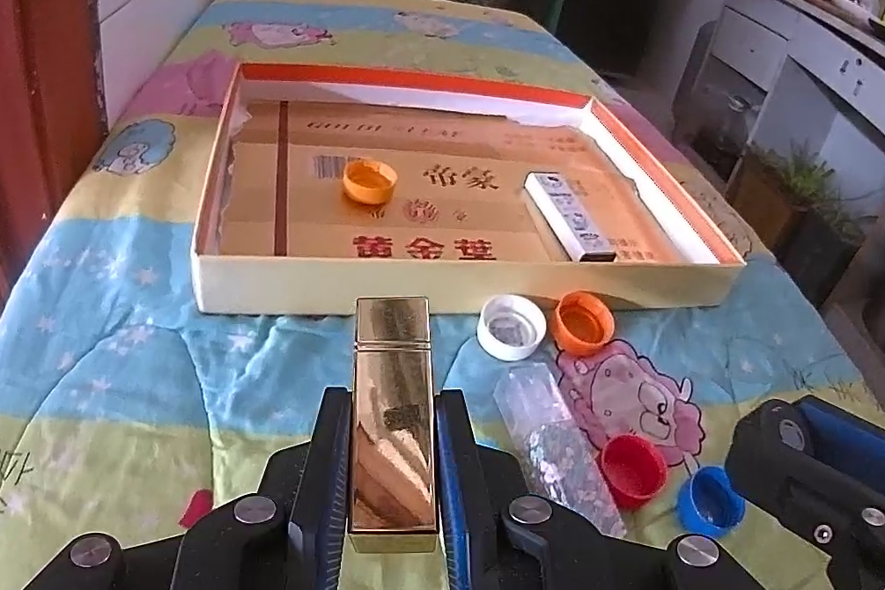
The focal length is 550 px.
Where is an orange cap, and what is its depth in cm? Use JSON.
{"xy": [581, 321], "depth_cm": 26.0}
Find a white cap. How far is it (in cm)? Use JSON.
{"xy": [512, 326], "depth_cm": 25.1}
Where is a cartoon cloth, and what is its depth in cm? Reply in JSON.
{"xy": [116, 409], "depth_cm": 18.7}
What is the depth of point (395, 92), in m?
0.417
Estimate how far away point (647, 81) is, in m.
2.442
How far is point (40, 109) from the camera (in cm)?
26.2
